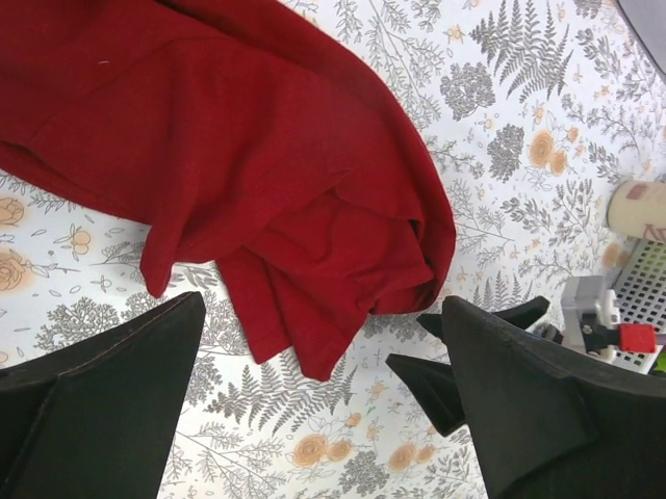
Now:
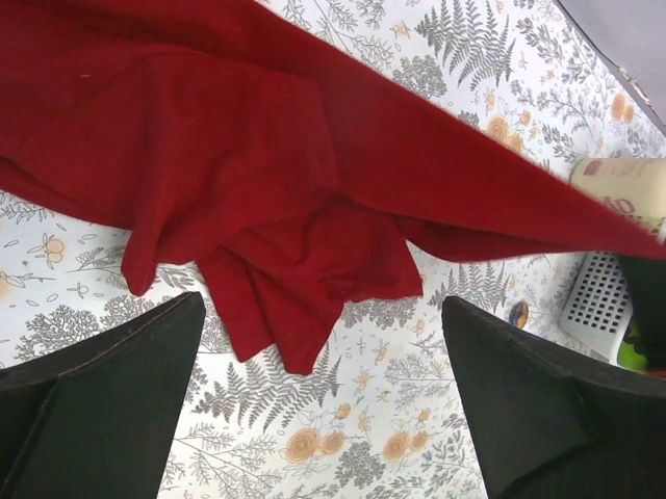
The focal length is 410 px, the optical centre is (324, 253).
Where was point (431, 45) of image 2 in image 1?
[484, 52]
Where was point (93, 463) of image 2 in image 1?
on the gripper
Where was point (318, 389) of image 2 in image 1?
[331, 396]
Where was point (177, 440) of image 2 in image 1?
[186, 437]
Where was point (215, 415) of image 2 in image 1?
[227, 415]
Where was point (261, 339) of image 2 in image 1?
[278, 342]
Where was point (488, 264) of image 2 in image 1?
[516, 283]
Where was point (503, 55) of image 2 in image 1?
[557, 67]
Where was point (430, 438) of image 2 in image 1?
[436, 451]
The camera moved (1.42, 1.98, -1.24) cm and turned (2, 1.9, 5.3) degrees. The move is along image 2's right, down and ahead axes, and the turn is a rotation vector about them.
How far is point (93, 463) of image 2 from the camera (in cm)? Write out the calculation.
In image 1: it moves with the camera, so can't triangulate
Depth ≈ 8.0 cm
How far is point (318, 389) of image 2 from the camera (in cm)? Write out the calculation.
In image 1: (331, 396)
Lens distortion: small
With the camera's turn undone = (331, 396) rotated by (-2, -1.9, -5.3) degrees = (331, 412)
Shift in y = 412 - 389 = 23 px
Pixels from centre = 412 - 253 = 159 px
Depth = (focal length · move down - pixels from centre · move ahead) / shift = (410 · 1.98 - 159 · (-1.24)) / 23 = (811.8 - (-197.16)) / 23 = 1008.96 / 23 = 43.9 cm
